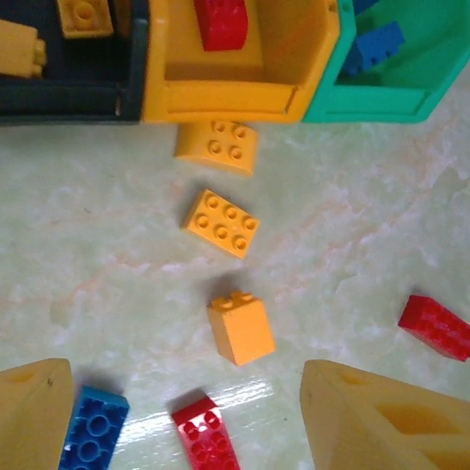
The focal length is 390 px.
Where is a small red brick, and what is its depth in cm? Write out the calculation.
Position in the image: (207, 436)
Edge pixels: (184, 445), (226, 429)
Apparent size = sqrt((226 - 184)**2 + (445 - 429)**2) = 45 px
Real size ~ 3.2 cm
Distance from the camera = focal length * real size / apparent size = 390 * 3.2 / 45 = 27.7 cm
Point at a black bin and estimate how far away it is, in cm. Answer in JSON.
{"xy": [36, 103], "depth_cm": 22.6}
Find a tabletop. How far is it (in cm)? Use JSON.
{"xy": [15, 244], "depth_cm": 25.4}
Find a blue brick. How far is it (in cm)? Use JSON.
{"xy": [95, 426], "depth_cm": 24.6}
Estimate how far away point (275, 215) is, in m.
0.31
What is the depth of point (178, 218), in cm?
28.7
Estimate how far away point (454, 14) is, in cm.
28.1
